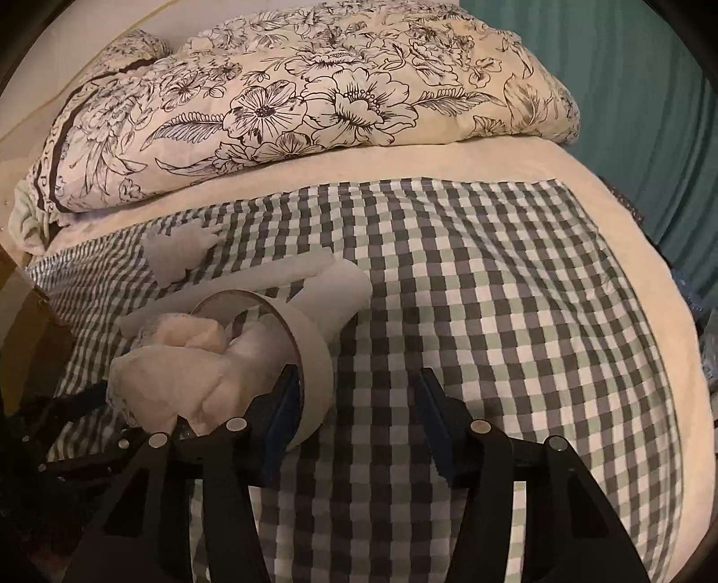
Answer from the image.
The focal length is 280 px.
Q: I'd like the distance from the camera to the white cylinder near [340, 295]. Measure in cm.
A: 15.2
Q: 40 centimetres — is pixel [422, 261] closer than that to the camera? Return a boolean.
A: True
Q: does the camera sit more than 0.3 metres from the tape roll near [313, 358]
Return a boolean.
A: False
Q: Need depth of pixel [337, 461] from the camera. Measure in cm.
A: 12.0
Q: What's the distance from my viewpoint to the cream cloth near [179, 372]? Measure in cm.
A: 9.6
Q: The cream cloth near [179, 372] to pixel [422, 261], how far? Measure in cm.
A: 15.4
